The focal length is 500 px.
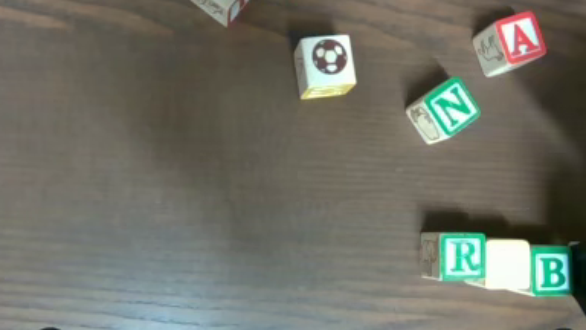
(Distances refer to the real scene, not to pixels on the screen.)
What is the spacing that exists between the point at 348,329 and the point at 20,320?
0.20 m

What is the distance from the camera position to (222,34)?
320 millimetres

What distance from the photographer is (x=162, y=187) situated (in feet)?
1.00

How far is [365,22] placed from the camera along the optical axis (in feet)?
1.10

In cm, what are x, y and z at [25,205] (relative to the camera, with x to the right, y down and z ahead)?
(-15.7, 2.4, 29.1)

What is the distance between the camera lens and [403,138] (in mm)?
331

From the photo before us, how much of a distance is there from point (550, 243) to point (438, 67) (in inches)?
5.71

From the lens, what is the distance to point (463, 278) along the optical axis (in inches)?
11.66

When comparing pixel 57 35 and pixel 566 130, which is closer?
pixel 57 35

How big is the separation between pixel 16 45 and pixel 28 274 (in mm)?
137

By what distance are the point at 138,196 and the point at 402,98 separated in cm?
18.2

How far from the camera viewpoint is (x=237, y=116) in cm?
31.6

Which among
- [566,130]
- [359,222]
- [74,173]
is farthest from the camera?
[566,130]

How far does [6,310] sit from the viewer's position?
28.4cm

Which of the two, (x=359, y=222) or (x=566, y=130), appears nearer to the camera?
(x=359, y=222)

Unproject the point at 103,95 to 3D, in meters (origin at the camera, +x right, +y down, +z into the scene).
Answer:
(-0.116, -0.042, 0.305)

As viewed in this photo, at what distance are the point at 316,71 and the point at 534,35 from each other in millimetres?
147

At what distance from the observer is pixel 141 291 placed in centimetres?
29.6

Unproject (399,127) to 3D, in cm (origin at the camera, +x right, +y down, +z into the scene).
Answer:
(7.1, -2.5, 33.2)

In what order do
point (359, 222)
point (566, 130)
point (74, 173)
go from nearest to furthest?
point (74, 173) < point (359, 222) < point (566, 130)

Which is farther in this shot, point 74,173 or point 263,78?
point 263,78

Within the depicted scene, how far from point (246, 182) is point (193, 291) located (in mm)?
74

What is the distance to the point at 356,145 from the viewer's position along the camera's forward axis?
0.33 m
